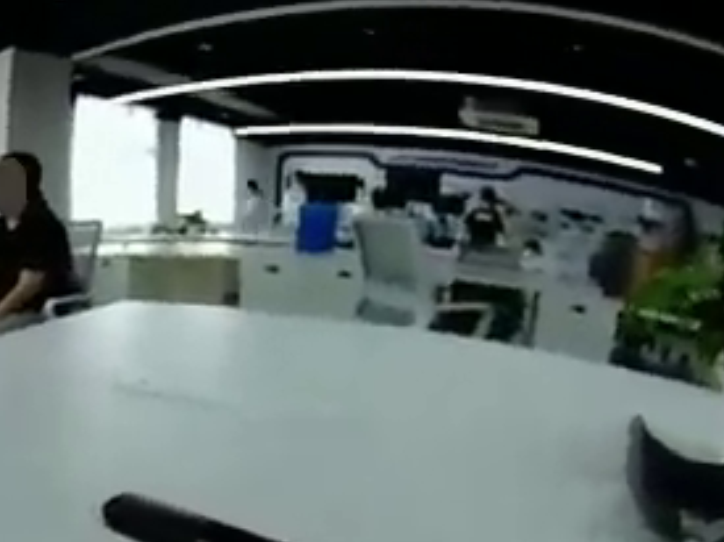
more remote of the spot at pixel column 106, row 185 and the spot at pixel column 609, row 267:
the spot at pixel column 106, row 185
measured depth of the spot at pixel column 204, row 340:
91cm
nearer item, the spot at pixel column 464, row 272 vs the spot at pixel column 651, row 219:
the spot at pixel column 464, row 272
